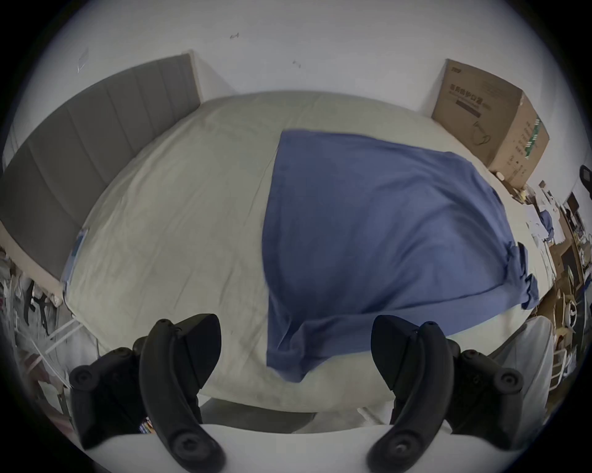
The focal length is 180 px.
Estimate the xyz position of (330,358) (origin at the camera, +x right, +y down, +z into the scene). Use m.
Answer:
(0.032, 0.111, 0.134)

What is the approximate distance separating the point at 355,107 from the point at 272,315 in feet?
2.543

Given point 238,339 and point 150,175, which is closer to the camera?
point 238,339

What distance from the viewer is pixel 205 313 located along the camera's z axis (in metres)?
0.156

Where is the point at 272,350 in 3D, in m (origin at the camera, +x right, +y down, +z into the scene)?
(-0.022, 0.103, 0.138)

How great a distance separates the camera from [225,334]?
14.6 cm

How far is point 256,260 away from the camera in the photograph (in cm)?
19.3

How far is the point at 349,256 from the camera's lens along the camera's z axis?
0.197 m

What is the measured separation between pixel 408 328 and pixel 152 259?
28.3 cm

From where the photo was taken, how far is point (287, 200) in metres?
0.244

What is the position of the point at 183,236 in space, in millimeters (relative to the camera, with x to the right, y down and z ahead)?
(-156, -1, 210)

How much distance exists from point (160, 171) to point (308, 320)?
42.7 centimetres

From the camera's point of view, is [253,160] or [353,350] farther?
[253,160]

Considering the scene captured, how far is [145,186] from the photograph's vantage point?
281mm

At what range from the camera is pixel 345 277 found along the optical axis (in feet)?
0.595

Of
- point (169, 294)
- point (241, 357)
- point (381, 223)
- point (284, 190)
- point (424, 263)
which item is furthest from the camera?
point (284, 190)

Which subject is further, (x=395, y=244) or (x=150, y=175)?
(x=150, y=175)

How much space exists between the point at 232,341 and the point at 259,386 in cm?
5.1

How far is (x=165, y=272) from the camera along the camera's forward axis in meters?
0.179

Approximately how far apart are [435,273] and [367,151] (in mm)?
285

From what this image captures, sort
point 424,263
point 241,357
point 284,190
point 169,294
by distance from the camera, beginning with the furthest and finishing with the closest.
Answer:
point 284,190
point 424,263
point 169,294
point 241,357

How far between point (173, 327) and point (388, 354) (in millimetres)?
108

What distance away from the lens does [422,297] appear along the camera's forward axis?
158 mm
